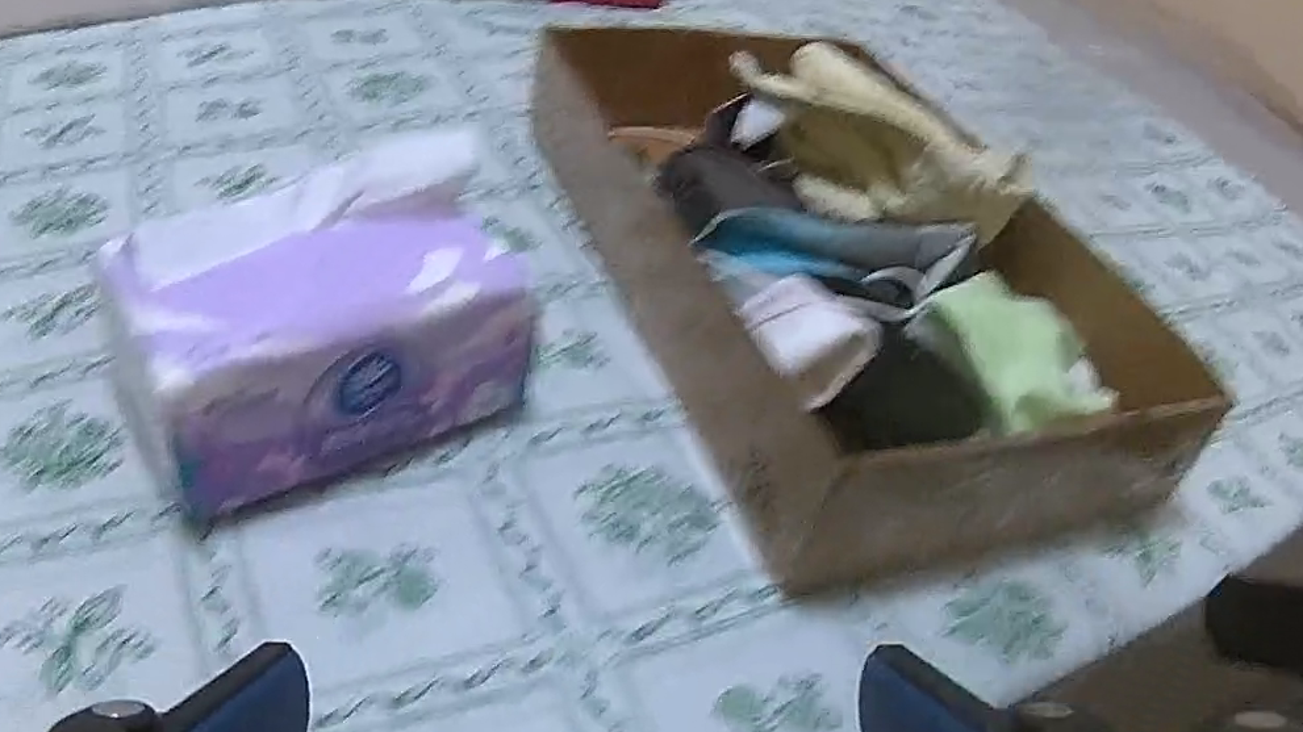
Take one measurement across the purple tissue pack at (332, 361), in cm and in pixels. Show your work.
Actual size ≈ 10.2 cm
Endpoints: (271, 193), (371, 469)
Size in pixels = √((371 - 271)² + (469 - 193)²) = 294 px
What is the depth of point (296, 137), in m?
0.503
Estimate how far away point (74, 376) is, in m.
0.345
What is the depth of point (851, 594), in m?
0.328
